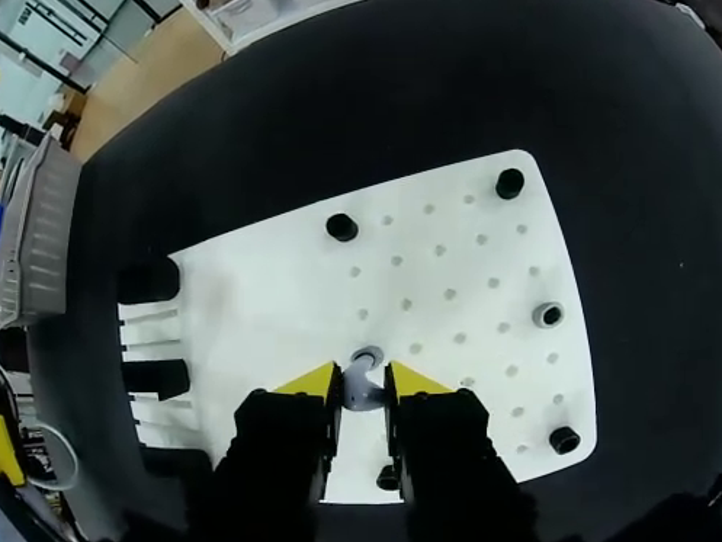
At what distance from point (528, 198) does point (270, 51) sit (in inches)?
8.73

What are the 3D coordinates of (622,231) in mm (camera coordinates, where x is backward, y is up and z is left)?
(-112, 18, -131)

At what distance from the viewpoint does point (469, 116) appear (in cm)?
14.3

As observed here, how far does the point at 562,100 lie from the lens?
128 mm

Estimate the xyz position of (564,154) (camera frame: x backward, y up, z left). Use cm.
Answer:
(-12.6, 5.9, -10.5)

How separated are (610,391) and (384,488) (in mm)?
117

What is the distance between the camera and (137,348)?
0.585ft

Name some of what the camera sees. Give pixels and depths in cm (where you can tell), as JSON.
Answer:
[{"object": "small grey earbud", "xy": [363, 384]}, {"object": "board", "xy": [435, 266], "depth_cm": 13.2}]

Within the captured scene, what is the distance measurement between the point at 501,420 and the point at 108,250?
33.2 centimetres

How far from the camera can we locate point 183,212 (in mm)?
191

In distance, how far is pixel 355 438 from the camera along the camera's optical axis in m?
0.130

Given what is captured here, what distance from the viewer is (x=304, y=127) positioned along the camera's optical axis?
17.1 cm

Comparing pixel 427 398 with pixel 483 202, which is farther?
pixel 483 202

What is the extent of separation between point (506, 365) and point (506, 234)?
0.189ft

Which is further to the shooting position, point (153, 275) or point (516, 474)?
point (153, 275)

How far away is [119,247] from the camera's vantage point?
0.213m

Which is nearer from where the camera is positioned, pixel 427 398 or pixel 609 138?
pixel 427 398

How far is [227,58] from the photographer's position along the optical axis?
0.213m
